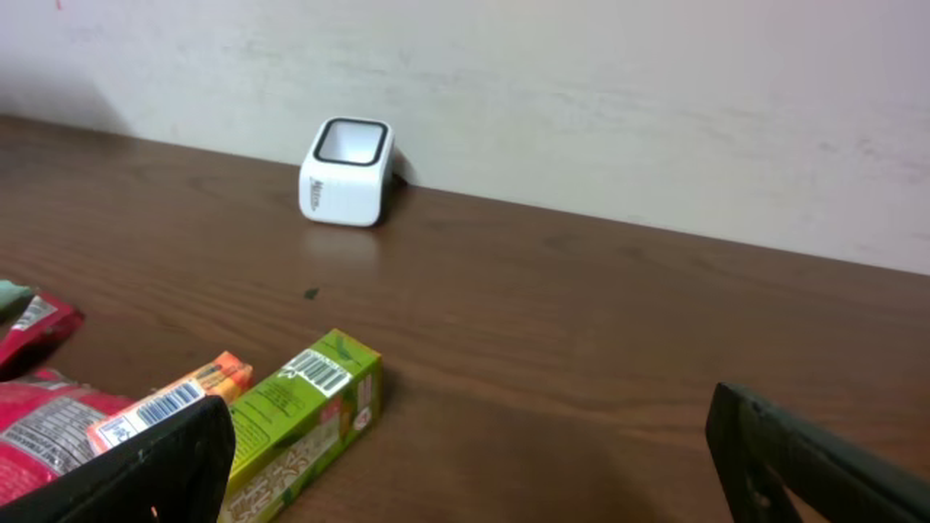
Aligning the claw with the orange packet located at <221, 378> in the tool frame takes 12.4cm left and 8.5cm down.
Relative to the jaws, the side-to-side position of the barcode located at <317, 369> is 7.7cm left.
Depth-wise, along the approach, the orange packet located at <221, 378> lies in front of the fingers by 12.2cm.
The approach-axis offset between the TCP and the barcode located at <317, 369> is 13.1cm.
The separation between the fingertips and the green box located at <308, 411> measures 15.7cm.
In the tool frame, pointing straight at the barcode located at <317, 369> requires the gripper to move down.
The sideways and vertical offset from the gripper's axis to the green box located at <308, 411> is 7.4cm left and 9.0cm down.
